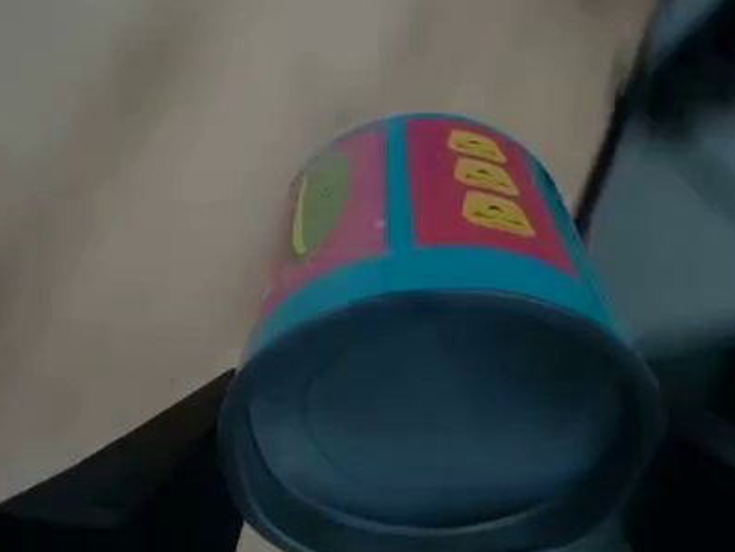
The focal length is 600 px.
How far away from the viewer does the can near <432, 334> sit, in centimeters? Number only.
8.4
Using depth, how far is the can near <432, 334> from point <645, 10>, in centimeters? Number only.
59.8
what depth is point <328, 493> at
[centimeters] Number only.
9.7
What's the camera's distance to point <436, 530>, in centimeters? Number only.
10.0
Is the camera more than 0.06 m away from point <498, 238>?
Yep.
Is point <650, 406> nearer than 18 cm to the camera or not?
Yep.
